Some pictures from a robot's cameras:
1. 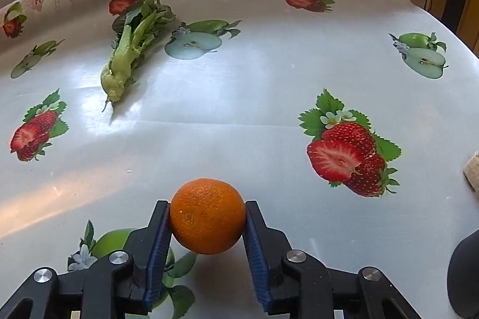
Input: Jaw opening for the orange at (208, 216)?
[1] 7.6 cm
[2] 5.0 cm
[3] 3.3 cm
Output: [3] 3.3 cm
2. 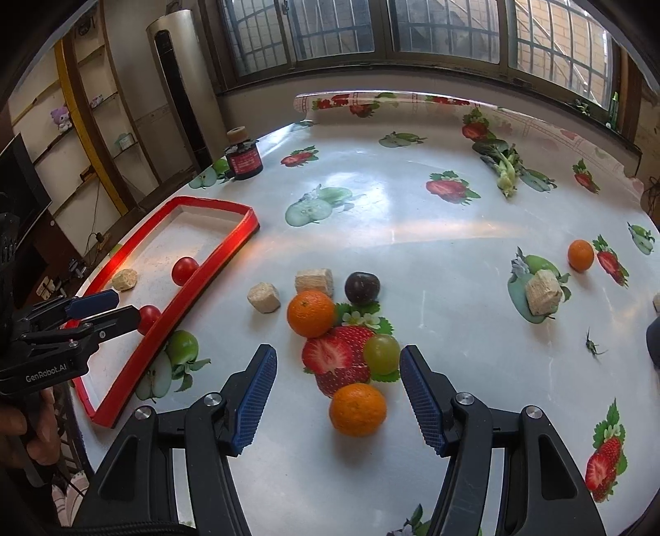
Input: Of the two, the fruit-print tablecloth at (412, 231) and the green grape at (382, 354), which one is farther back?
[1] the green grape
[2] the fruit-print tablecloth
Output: [2] the fruit-print tablecloth
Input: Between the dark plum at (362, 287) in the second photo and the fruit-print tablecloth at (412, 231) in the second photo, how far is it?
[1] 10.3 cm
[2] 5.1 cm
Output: [1] 10.3 cm
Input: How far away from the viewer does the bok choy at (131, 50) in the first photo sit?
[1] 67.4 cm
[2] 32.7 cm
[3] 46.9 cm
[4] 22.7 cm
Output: [4] 22.7 cm
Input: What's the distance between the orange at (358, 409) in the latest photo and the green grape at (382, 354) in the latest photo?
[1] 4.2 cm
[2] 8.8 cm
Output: [1] 4.2 cm
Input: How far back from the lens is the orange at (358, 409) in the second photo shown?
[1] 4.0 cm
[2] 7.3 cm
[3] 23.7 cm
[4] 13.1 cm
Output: [4] 13.1 cm
